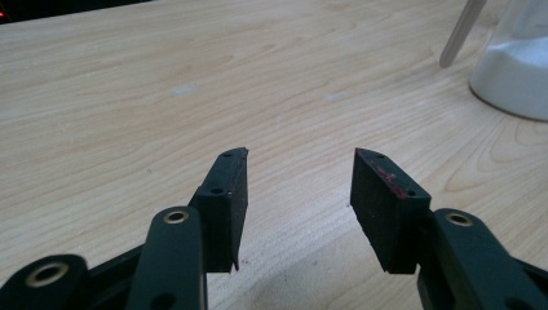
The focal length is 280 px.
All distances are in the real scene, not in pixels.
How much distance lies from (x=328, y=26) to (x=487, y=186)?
10.04 inches

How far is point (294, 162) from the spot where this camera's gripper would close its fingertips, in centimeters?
6.2

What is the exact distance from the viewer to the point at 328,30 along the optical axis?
1.077 feet

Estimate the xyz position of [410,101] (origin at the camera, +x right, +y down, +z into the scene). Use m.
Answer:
(0.108, -0.043, 0.221)

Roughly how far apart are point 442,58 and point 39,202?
28.7 cm

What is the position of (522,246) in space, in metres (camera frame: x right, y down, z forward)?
(0.119, 0.043, 0.133)

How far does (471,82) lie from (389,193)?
0.217m

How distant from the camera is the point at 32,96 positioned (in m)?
0.233

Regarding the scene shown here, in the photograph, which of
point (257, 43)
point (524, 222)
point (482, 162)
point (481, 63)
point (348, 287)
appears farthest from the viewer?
point (257, 43)

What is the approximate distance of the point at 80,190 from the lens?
0.160 m

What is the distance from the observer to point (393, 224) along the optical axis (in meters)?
0.074

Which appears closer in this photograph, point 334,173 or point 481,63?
point 334,173

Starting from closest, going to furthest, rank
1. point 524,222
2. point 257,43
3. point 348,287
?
point 348,287 → point 524,222 → point 257,43

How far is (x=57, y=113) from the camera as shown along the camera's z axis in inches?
8.49

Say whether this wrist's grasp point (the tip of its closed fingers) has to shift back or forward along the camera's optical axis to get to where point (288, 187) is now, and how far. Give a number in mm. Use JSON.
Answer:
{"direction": "forward", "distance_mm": 47}

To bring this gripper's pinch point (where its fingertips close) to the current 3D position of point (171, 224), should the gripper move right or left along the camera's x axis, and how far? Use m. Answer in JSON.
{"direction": "left", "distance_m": 0.034}

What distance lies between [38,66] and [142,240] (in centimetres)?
24.8

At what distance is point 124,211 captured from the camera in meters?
0.150

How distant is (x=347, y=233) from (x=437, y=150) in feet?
0.300

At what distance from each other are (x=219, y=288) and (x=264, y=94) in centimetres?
15.4

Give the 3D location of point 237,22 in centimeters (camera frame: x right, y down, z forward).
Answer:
(-4.7, -16.6, 35.0)

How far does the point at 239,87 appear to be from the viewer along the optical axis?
239 millimetres

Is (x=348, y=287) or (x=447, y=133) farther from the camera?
(x=447, y=133)

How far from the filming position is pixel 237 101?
8.80 inches

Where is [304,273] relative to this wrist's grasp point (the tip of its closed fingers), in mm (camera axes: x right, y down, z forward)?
(4, 45, 12)

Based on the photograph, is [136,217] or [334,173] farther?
[334,173]

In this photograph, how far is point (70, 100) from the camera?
0.228 meters
